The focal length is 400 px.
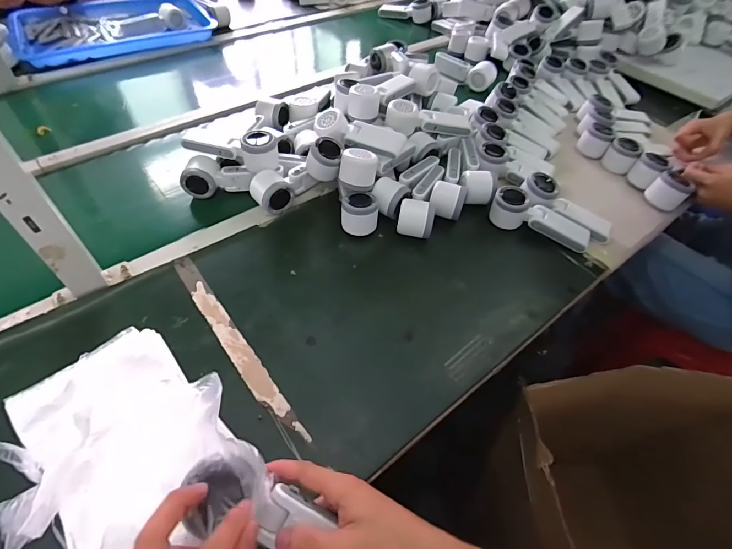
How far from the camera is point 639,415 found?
1.042 m

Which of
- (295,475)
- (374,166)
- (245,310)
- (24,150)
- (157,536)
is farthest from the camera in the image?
(24,150)

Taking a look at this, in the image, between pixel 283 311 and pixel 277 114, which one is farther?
pixel 277 114

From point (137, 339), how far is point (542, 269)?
1.912 ft

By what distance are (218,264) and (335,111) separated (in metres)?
0.328

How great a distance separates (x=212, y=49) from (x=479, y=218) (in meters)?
0.930

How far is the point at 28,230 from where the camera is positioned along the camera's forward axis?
0.435m

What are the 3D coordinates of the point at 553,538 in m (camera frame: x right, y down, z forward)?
(0.259, 0.364, 0.562)

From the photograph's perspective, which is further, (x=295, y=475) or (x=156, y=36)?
(x=156, y=36)

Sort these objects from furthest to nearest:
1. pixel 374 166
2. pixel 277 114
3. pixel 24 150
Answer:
pixel 24 150 > pixel 277 114 > pixel 374 166

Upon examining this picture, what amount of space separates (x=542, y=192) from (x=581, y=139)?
25.8 centimetres

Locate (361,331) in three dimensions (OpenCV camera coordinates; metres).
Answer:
(-0.007, 0.075, 0.529)

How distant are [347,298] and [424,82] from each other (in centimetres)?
51.3

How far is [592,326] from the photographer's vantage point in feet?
3.688

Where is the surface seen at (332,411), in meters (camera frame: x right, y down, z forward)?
(-0.040, 0.161, 0.472)

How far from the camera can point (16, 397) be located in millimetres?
396

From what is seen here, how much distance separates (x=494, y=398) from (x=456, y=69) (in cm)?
99.5

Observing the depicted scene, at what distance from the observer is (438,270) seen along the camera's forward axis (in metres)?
0.628

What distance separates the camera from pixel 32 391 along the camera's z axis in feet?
1.319

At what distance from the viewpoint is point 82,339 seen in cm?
49.7

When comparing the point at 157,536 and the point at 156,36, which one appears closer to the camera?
the point at 157,536

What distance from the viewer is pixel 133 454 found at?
38.3 centimetres

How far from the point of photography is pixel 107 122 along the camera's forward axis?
123.6cm
